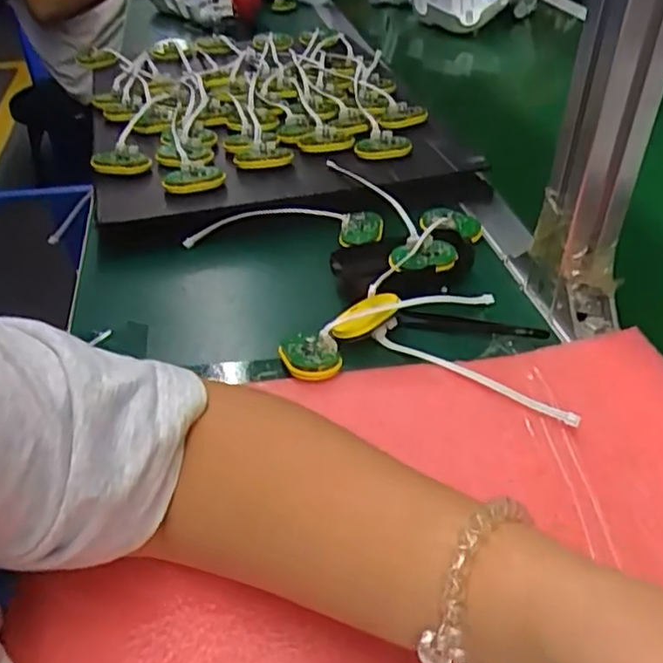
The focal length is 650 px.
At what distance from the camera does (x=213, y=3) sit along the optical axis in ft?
3.726

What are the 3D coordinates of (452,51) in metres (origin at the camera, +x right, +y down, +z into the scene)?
(0.214, -0.495, 1.156)

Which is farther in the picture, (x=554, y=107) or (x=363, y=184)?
(x=554, y=107)

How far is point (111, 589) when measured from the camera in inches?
12.54

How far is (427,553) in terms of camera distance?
22.6 cm

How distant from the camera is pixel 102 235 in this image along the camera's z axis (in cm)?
55.6

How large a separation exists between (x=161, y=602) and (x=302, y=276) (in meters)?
0.332

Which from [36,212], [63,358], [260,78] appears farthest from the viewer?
[36,212]

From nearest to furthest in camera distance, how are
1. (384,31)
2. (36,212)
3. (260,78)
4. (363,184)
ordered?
1. (363,184)
2. (260,78)
3. (36,212)
4. (384,31)

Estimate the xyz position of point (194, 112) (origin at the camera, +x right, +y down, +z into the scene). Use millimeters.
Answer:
(-147, -234, 699)

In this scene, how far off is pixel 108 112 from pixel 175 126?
8.9 centimetres

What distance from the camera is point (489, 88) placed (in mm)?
1254

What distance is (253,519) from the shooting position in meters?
0.275

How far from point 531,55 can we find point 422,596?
110.0cm

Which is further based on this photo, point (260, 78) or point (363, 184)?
point (260, 78)

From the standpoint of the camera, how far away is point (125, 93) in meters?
0.743

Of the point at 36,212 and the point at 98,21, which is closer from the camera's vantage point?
the point at 36,212

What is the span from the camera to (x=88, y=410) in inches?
9.93

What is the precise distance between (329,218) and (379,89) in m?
0.249

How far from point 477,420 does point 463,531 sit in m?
0.189

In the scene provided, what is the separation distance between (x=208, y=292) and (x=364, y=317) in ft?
0.635

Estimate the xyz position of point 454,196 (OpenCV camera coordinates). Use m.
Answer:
(0.116, -0.126, 0.611)

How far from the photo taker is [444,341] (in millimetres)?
473
